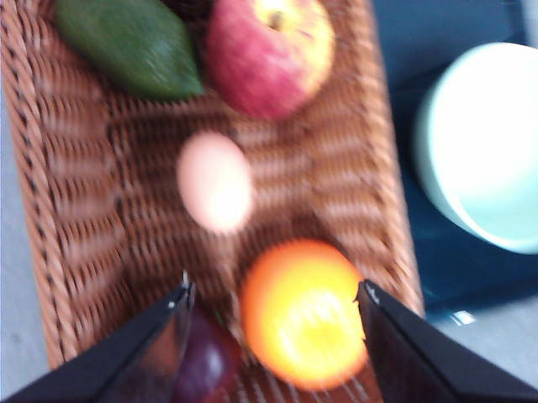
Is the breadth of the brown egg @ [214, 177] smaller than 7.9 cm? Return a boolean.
true
